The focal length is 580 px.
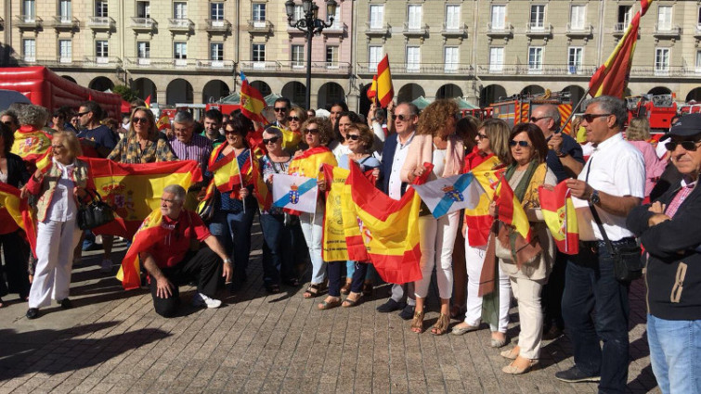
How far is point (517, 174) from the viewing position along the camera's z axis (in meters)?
4.52

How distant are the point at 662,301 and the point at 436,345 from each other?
2.37 m

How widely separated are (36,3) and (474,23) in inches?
1311

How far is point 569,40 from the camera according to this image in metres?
42.8

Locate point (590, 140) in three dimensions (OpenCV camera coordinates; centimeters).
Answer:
(160, -38, 382)

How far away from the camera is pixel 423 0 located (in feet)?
142

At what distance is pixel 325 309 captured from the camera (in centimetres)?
593

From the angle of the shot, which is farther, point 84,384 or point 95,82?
point 95,82

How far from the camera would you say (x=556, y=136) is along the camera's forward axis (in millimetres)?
4969

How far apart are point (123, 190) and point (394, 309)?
3.30 m

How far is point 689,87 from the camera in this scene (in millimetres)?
42500

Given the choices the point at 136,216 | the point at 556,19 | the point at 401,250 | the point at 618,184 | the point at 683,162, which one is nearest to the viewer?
the point at 683,162

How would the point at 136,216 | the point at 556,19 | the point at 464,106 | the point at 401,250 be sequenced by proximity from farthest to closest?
the point at 556,19 → the point at 464,106 → the point at 136,216 → the point at 401,250

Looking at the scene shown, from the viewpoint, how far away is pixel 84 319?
18.1 ft

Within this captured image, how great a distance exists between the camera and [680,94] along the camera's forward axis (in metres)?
42.6

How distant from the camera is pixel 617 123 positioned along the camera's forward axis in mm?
3729

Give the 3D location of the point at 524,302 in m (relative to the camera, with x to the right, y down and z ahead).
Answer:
(1.34, 0.82, 4.44)

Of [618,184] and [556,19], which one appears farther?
[556,19]

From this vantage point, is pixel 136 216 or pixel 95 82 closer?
pixel 136 216

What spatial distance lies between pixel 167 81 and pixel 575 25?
30993 millimetres

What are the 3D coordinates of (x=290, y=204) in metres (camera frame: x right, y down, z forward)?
(-0.65, 0.08, 6.18)

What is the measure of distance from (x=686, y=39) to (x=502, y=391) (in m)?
46.8

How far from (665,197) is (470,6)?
42908mm
